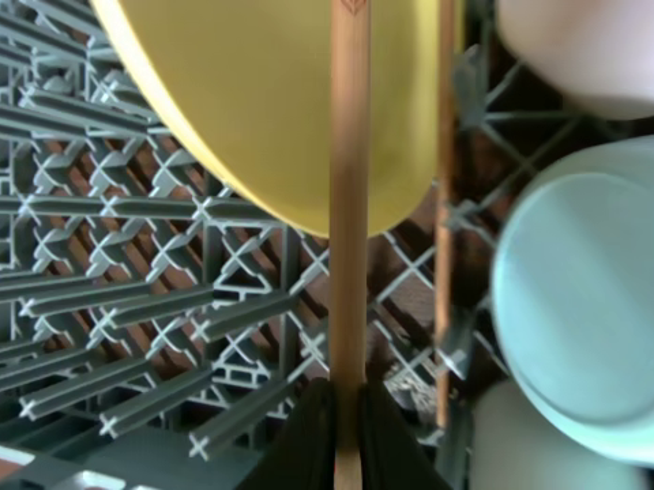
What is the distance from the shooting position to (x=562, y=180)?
14.6 centimetres

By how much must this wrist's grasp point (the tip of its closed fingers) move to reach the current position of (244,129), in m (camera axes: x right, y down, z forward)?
(-0.024, -0.063, 0.017)

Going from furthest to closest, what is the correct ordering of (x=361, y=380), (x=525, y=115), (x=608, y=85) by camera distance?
1. (x=525, y=115)
2. (x=608, y=85)
3. (x=361, y=380)

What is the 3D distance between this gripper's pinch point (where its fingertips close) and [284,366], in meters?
0.177

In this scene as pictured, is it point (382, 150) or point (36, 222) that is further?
point (36, 222)

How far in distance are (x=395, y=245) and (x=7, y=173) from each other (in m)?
0.304

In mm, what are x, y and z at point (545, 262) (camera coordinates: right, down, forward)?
(78, 6, 154)

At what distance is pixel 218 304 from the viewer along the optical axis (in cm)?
28.0

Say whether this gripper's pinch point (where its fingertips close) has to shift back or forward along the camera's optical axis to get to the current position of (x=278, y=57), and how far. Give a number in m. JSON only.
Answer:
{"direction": "forward", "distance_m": 0.032}

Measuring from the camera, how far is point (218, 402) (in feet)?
0.925

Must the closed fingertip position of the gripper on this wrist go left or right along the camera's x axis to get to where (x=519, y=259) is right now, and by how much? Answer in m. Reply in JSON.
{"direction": "right", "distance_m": 0.070}

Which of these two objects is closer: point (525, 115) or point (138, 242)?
point (525, 115)

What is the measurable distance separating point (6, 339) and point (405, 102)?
0.359 m

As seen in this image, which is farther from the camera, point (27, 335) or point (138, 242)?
point (27, 335)

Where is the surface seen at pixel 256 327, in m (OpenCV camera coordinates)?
(-0.043, 0.051, 0.274)

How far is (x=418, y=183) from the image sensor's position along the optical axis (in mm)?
184

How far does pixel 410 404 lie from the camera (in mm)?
244

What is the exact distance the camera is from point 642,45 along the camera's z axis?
12.4cm

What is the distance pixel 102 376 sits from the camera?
28.9 cm

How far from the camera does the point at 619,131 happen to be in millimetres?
192

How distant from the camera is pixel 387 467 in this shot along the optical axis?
0.059 m

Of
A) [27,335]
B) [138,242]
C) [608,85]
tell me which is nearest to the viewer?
[608,85]

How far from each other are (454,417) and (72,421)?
0.263 m

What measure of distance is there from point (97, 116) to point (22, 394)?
9.05 inches

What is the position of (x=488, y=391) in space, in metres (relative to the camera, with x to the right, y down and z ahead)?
(0.081, 0.073, 0.217)

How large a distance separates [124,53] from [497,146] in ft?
0.592

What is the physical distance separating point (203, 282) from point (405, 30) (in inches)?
7.43
